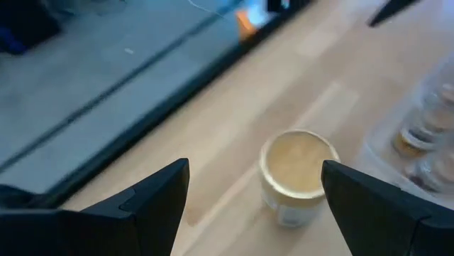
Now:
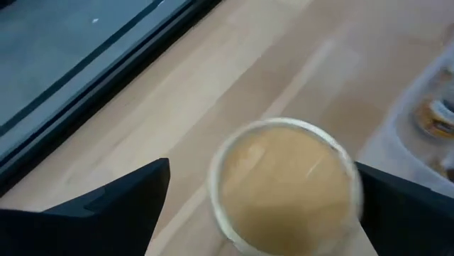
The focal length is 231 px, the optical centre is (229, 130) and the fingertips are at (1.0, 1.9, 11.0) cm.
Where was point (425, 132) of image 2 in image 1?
[401, 152]
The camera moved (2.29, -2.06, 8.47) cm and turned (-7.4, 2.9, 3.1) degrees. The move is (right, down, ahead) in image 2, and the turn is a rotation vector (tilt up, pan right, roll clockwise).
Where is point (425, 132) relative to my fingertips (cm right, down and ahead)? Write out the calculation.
Match in image 1: (401, 152)
Lens distortion: small
Without the rotation = (401, 152) rotated by (7.4, -2.9, -3.1) degrees = (383, 113)
Disparity in x = 383 - 425 = -42 px
Pixels from centre = 383 - 229 = 154 px
Depth = (focal length * move right - pixels from centre * move ahead) / disparity = (231 * 2.29 - 154 * 8.47) / (-42) = (528.99 - 1304.38) / (-42) = -775.39 / (-42) = 18.5 cm
Right of the camera: about 16.1 cm
Down from the camera: about 0.2 cm
From the fingertips = (right, down, depth) - fingertips = (16.1, 0.2, 18.5) - (1.0, 1.9, 11.0) = (15.1, -1.7, 7.5) cm
Is that point where the fingertips would close? no
